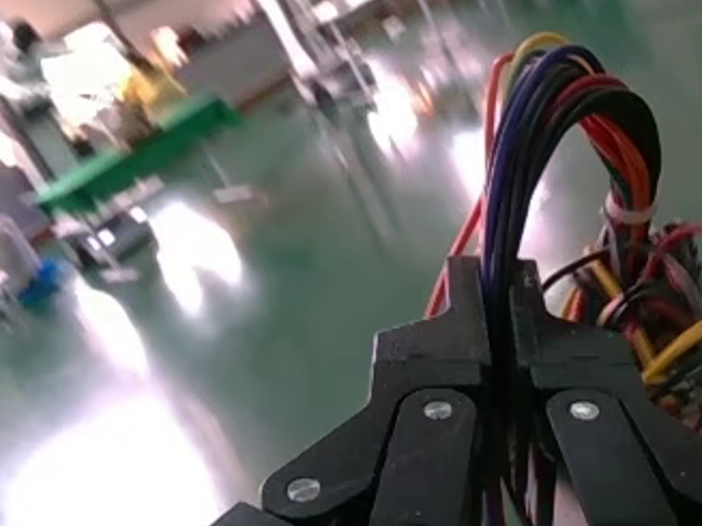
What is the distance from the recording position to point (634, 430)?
11.2 centimetres

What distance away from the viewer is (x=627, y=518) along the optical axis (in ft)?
0.302

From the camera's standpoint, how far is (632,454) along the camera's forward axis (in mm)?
104

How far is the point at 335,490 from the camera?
0.102m

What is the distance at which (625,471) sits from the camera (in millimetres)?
101

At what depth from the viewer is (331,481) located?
0.103m

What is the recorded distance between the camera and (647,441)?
109 millimetres

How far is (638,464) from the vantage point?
0.102 m

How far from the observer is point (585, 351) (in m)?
0.133
